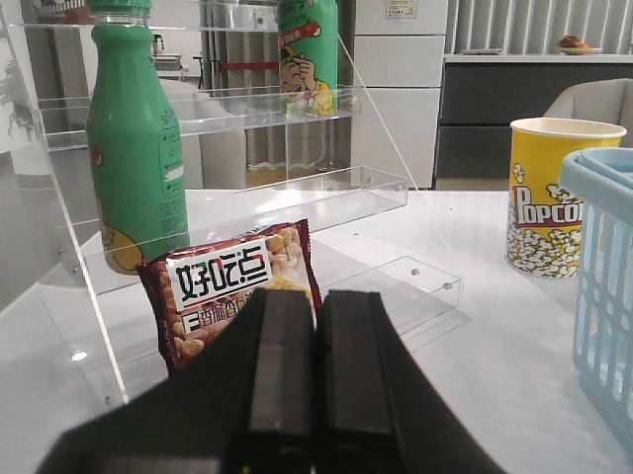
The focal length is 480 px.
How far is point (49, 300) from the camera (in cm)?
54.0
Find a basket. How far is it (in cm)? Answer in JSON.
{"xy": [596, 173], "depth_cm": 32.6}
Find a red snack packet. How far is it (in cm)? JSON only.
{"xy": [199, 285], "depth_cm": 34.8}
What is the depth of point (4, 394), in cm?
39.6
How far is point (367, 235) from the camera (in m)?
0.721
